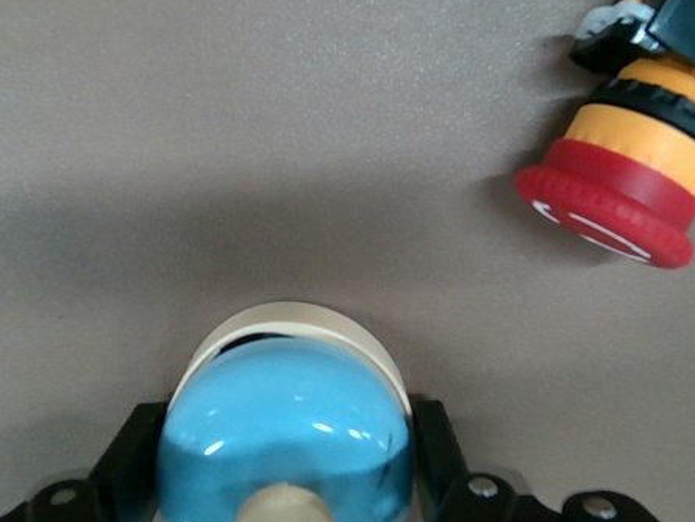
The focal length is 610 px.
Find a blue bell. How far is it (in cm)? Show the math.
Pixel: (278, 433)
Endpoints: (156, 458), (413, 458)
Size in pixels = 413 - 156 = 257 px
True size: about 5.6 cm
Distance from the camera = focal length * true size / size in pixels = 610 * 5.6 / 257 = 13.3 cm
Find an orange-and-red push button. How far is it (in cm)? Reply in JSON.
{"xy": [637, 166], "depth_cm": 11.5}
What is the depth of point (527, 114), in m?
0.144
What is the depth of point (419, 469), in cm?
13.8
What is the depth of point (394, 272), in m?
0.150
